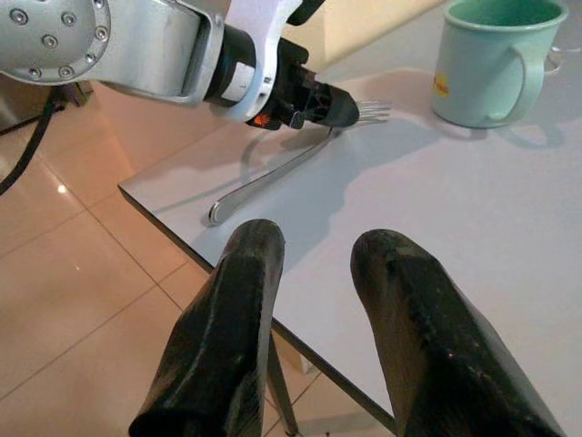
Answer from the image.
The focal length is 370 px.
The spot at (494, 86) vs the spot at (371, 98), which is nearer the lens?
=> The spot at (494, 86) is closer.
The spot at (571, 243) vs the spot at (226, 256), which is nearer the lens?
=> The spot at (226, 256) is closer.
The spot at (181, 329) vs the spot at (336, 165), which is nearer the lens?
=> The spot at (181, 329) is closer.
